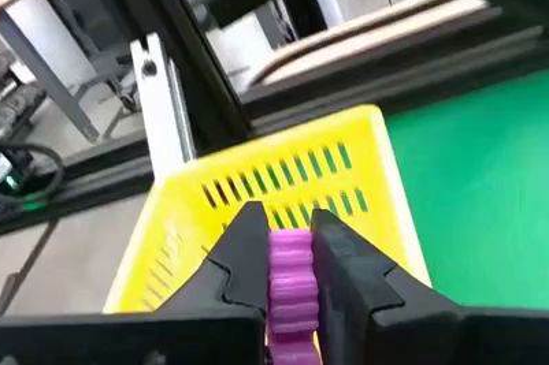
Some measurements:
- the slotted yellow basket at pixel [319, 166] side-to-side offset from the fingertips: right by 2.1 centimetres
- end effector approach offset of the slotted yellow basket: 8.6 centimetres
